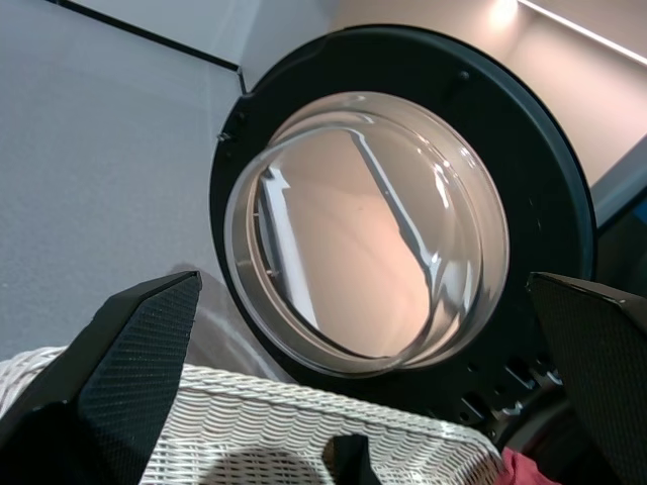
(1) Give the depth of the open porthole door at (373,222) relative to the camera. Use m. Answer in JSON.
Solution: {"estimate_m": 0.347}
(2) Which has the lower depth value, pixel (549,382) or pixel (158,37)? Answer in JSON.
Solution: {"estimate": "pixel (549,382)"}
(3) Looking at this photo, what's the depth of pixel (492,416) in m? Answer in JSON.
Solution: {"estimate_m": 0.370}
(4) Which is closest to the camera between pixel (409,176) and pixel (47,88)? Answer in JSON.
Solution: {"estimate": "pixel (409,176)"}
